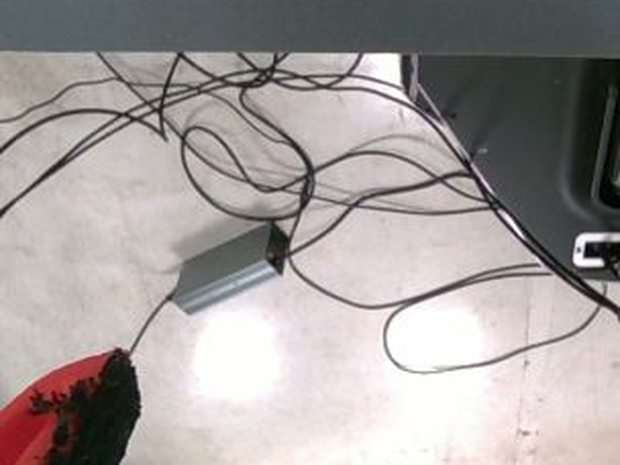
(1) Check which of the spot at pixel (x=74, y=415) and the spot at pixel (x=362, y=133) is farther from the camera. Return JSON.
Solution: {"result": "spot at pixel (x=362, y=133)"}
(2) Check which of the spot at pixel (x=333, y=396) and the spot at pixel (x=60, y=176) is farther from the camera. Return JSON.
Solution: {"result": "spot at pixel (x=333, y=396)"}
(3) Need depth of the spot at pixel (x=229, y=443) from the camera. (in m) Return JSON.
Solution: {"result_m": 2.0}
